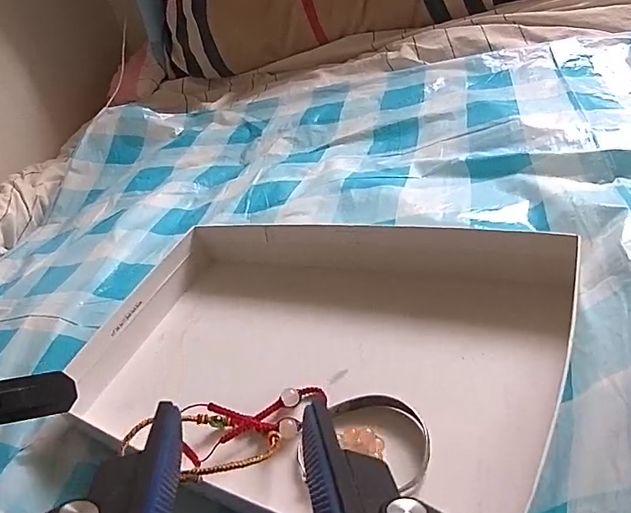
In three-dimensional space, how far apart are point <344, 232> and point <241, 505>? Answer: Approximately 18.4cm
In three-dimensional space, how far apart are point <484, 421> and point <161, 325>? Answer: Approximately 25.0cm
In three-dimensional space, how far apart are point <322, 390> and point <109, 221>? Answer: Approximately 41.7cm
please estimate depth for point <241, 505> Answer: Approximately 20.4cm
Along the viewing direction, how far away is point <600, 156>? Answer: Approximately 33.7cm
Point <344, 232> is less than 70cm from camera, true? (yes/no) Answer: Yes
